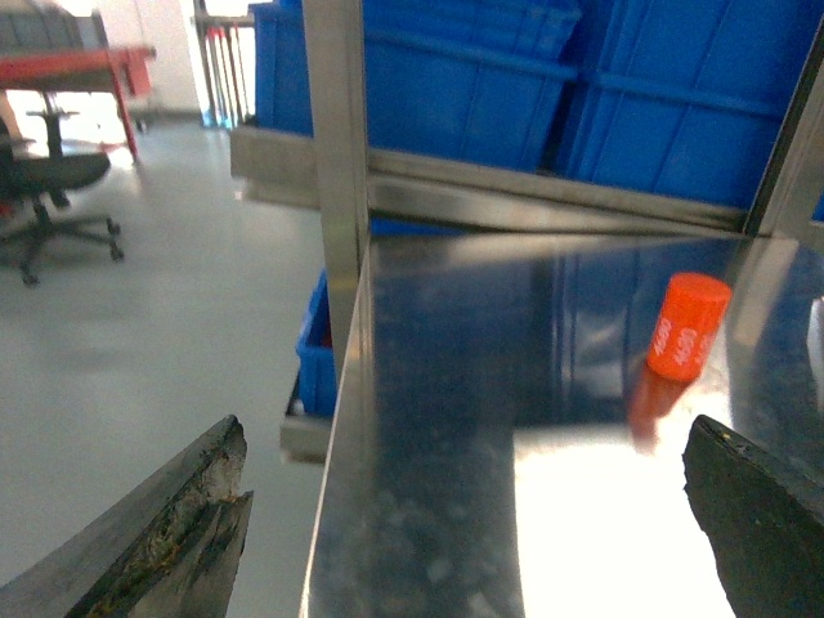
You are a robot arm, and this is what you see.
What's the distance from my viewpoint to the capacitor? Report lengths in cm. Number only.
42.5
From the image, estimate how long the capacitor really is. Report lengths in cm. Number only.
9.3
